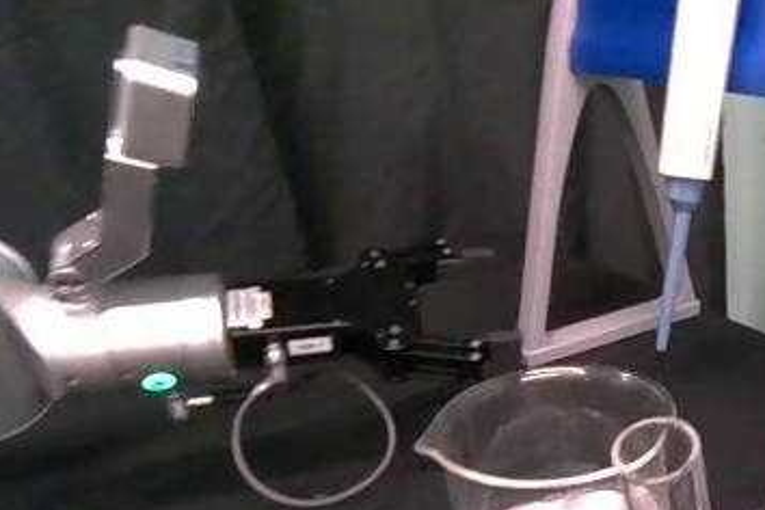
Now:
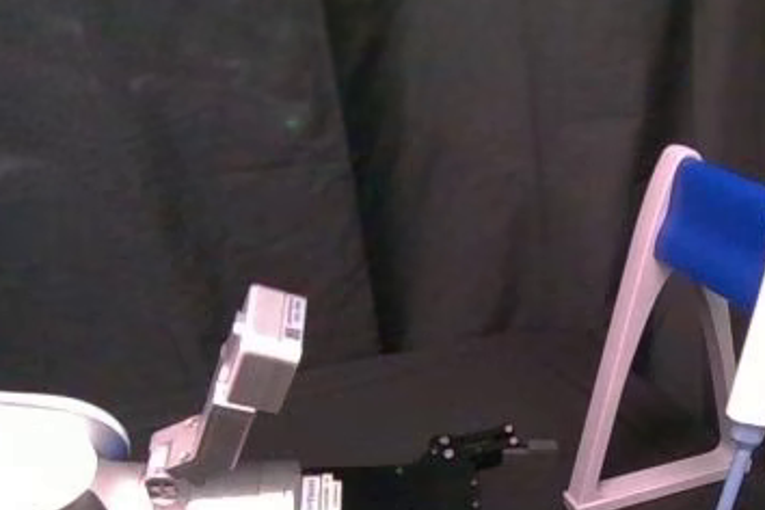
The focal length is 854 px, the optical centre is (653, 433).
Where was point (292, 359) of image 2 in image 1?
[190, 91]
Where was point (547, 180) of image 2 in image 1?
[459, 74]
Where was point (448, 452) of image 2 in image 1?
[380, 263]
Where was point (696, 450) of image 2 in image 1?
[642, 299]
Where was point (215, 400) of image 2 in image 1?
[109, 157]
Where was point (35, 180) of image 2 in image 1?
out of view
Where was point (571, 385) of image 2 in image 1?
[510, 273]
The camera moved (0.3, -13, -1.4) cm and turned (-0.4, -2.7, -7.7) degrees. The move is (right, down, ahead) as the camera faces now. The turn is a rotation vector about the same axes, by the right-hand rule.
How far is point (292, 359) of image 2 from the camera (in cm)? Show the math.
In image 1: (190, 91)
Lens distortion: small
Corrected for the turn = (190, 91) rotated by (0.4, 2.7, 7.7) degrees = (288, 37)
Shift in y = 37 − 359 = -322 px
Pixels from centre = 37 − 433 = -396 px
Depth = (focal length × move down − pixels from centre × move ahead) ÷ shift = (854 × (-13) − (-396) × (-1.4)) ÷ (-322) = (-11102 − 554.4) ÷ (-322) = -11656.4 ÷ (-322) = 36.2 cm
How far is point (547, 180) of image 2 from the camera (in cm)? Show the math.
In image 1: (459, 74)
Lens distortion: small
Corrected for the turn = (459, 74) rotated by (0.4, 2.7, 7.7) degrees = (550, 50)
Shift in y = 50 − 180 = -130 px
Pixels from centre = 50 − 433 = -383 px
Depth = (focal length × move down − pixels from centre × move ahead) ÷ shift = (854 × (-13) − (-383) × (-1.4)) ÷ (-130) = (-11102 − 536.2) ÷ (-130) = -11638.2 ÷ (-130) = 89.5 cm
